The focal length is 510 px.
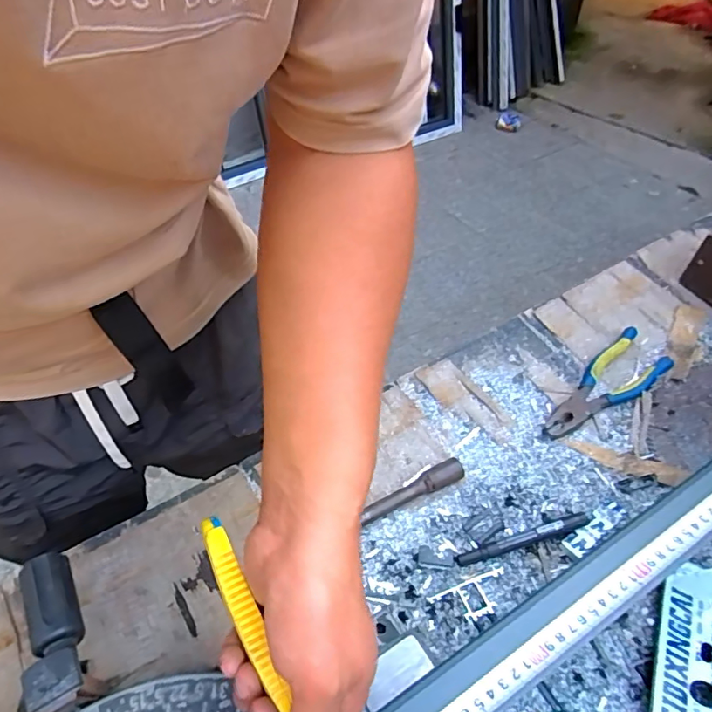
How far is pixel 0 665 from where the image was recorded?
1.326ft

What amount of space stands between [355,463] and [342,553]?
0.05 metres

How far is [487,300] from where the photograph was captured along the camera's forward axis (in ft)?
5.50

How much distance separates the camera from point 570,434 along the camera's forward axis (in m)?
0.58

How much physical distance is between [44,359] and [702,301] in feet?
2.49

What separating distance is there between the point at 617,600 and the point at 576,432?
10.18 inches

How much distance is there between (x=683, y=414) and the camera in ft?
1.94

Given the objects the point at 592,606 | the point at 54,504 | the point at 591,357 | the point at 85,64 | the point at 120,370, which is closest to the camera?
the point at 85,64

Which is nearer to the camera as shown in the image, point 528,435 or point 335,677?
point 335,677

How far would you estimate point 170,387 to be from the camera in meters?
0.44

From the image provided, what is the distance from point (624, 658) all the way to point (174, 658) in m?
0.38

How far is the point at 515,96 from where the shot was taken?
8.393 ft

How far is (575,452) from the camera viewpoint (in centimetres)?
56.3

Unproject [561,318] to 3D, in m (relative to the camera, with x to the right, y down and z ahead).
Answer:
(0.264, -0.046, 0.675)

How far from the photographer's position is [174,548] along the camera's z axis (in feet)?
1.54

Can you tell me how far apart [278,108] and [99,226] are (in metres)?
0.12

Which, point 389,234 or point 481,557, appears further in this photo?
point 481,557

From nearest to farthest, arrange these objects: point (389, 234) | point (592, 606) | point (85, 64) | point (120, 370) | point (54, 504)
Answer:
1. point (85, 64)
2. point (389, 234)
3. point (592, 606)
4. point (120, 370)
5. point (54, 504)

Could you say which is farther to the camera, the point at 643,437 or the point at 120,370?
the point at 643,437

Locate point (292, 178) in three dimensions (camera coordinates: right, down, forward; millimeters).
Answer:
(-40, -110, 321)

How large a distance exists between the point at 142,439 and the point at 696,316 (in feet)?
2.28

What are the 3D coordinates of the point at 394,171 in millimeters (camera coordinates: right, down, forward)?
(23, -111, 317)

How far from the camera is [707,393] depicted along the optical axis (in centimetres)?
60.8
